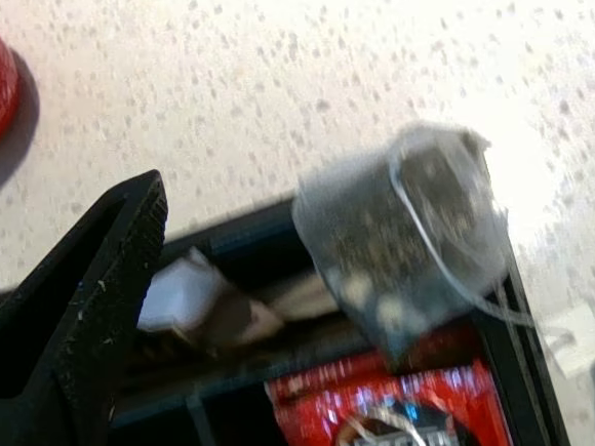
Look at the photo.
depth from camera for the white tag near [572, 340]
8.9 inches.
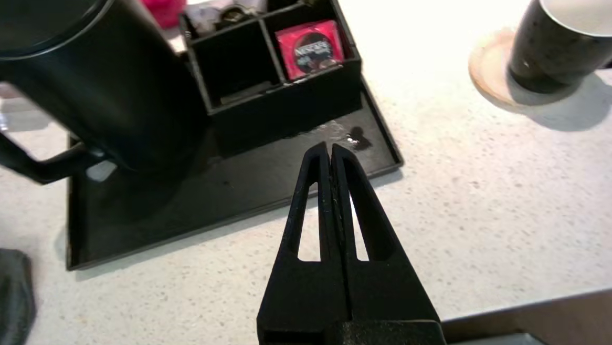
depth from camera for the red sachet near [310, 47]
14.3 inches.
